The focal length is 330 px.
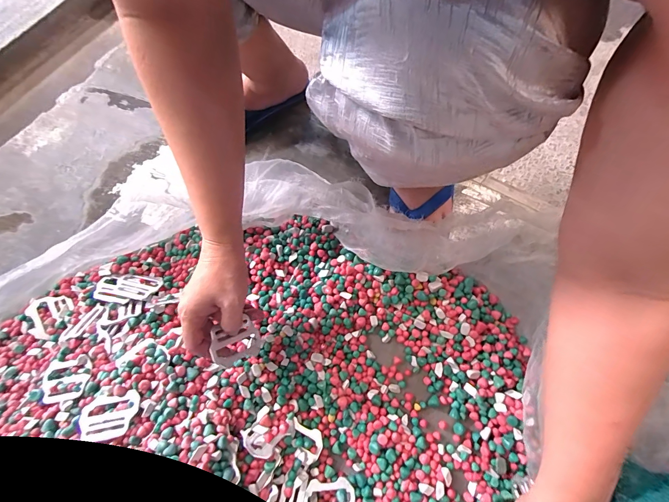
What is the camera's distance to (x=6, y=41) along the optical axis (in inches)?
33.28

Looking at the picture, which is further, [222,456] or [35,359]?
[35,359]

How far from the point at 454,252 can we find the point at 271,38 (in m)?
0.392

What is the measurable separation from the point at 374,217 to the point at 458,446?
0.947ft

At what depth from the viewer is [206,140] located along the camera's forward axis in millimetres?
295

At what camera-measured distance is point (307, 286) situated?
1.496ft

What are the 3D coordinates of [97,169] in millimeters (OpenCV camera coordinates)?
(-398, -136, 554)

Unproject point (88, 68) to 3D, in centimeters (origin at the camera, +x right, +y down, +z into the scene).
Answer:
(-67.6, -50.2, 90.7)

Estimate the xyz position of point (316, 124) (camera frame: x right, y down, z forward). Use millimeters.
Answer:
(-32, -220, 574)

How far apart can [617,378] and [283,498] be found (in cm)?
32.6

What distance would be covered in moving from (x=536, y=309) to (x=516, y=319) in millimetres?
27

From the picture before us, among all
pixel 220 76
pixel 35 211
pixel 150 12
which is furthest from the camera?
pixel 35 211

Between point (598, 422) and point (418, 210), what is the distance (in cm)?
28.5

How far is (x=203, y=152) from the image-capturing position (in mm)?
296

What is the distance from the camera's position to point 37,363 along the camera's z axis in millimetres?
414

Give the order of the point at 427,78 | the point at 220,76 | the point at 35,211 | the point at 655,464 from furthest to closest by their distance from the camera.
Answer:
1. the point at 35,211
2. the point at 655,464
3. the point at 220,76
4. the point at 427,78

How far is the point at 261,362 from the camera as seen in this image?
1.304 ft

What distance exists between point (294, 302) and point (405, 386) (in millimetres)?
178

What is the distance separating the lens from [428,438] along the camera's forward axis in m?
0.393

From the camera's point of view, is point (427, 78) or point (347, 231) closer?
point (427, 78)

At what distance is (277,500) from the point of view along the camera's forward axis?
34.3cm

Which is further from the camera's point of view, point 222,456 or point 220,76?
point 222,456

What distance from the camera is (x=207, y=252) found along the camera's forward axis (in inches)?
12.86
